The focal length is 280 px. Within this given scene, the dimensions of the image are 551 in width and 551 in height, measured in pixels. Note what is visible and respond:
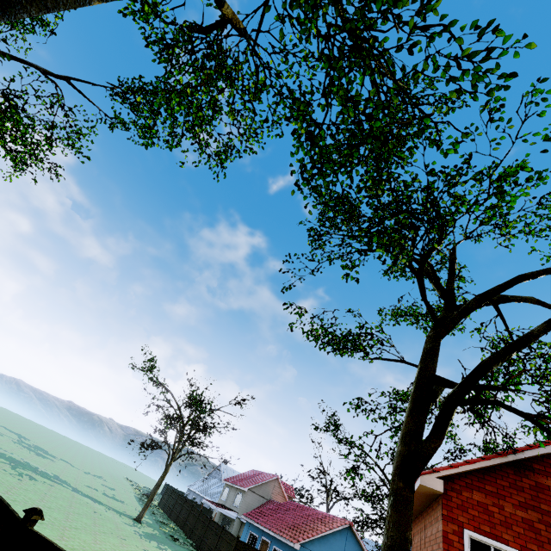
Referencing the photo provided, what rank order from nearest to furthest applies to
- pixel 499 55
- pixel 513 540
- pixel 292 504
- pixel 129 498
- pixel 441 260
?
pixel 499 55 < pixel 513 540 < pixel 441 260 < pixel 292 504 < pixel 129 498

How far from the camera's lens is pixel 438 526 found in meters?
8.04

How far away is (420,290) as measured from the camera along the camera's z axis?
31.2ft

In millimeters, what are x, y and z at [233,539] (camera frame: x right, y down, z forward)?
(-3420, 21611, 22562)

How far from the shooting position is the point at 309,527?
84.0 feet

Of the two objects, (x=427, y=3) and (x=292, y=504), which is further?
(x=292, y=504)

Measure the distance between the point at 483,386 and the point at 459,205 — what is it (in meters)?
5.20

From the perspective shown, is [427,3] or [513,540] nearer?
[427,3]

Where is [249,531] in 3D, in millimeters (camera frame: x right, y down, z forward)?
(-2777, 27092, 29141)

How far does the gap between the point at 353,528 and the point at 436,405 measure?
21.5 metres

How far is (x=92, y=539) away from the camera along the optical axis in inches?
593

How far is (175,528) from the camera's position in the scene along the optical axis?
3052 centimetres

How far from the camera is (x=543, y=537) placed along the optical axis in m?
7.16

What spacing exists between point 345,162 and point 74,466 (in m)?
53.2

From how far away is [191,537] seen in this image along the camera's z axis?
28.0 metres

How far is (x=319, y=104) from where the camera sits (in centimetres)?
768

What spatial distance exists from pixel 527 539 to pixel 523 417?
371cm

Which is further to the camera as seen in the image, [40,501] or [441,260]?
[40,501]

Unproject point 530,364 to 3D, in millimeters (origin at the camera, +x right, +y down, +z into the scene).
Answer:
(10062, 3512, 10859)

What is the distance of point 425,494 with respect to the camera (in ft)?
28.7

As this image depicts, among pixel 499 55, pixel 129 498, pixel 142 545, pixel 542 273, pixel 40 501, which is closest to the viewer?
pixel 499 55

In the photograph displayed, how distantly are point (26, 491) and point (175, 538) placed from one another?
46.9 feet

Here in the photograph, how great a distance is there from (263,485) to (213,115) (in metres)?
47.0
